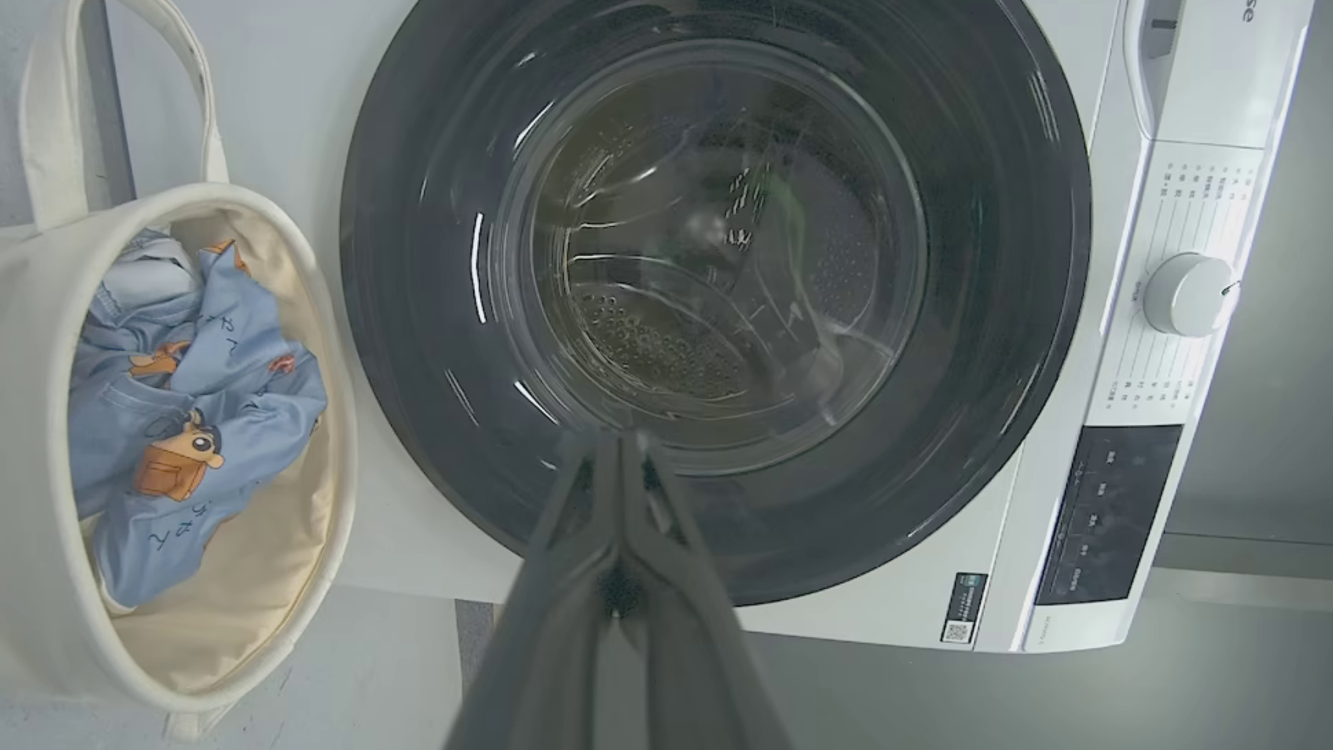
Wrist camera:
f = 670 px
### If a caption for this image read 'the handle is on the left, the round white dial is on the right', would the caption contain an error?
no

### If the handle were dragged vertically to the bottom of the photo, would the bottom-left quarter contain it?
yes

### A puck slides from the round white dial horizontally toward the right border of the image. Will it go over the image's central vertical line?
no

